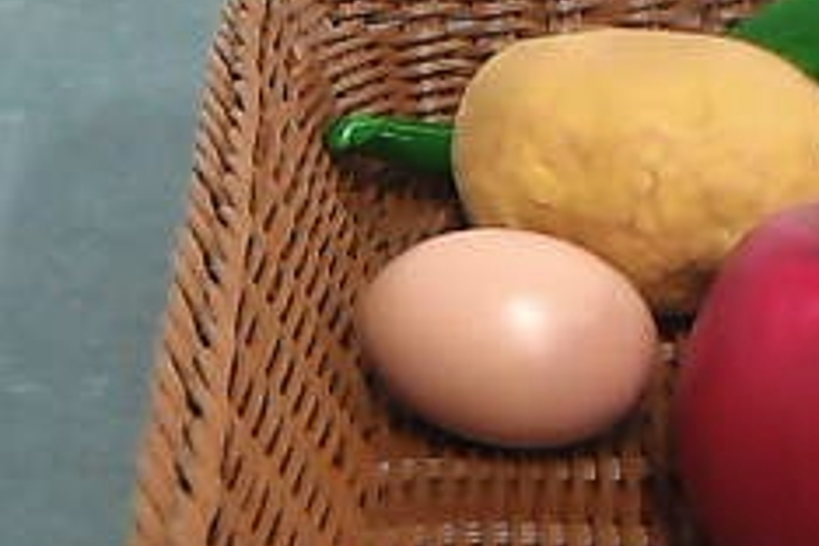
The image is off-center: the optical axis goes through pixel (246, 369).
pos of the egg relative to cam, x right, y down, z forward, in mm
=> (50, -7, 307)
